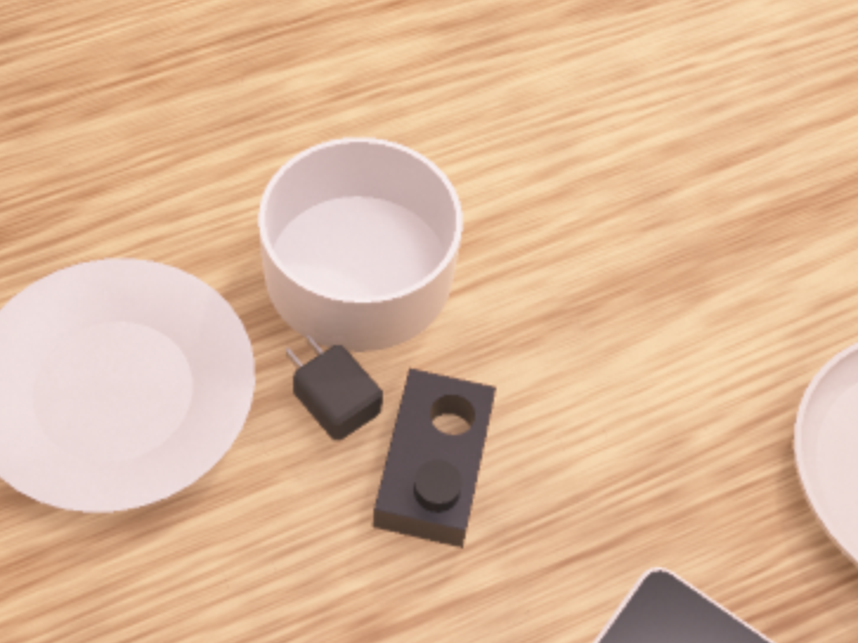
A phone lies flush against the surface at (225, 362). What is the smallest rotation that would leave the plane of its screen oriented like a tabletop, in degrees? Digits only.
18
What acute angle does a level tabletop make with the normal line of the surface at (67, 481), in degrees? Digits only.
71
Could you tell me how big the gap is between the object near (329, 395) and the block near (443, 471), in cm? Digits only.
1
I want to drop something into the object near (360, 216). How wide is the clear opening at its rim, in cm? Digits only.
10
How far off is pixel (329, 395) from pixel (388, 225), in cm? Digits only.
12
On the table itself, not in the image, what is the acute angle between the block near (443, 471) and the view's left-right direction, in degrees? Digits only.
78
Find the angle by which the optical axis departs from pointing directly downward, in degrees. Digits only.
32
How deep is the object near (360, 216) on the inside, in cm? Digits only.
5
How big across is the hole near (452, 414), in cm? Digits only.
2
